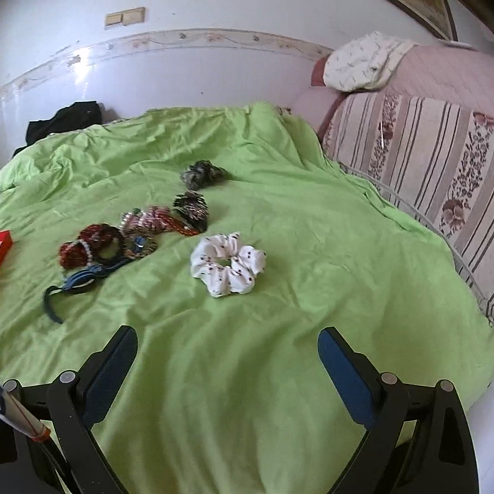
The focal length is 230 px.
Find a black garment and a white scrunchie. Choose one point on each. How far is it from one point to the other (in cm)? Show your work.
Black garment: pixel (83, 114), depth ≈ 61.6 cm
White scrunchie: pixel (247, 261), depth ≈ 26.3 cm
Offset in the image plane ≈ 79.0 cm
Depth offset = 61.6 - 26.3 = 35.3 cm
Straight-line distance = √(offset in the image plane² + depth offset²) = √(79.0² + 35.3²) = 86.5 cm
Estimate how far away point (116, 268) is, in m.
0.299
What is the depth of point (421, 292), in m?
0.244
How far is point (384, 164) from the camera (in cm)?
43.1
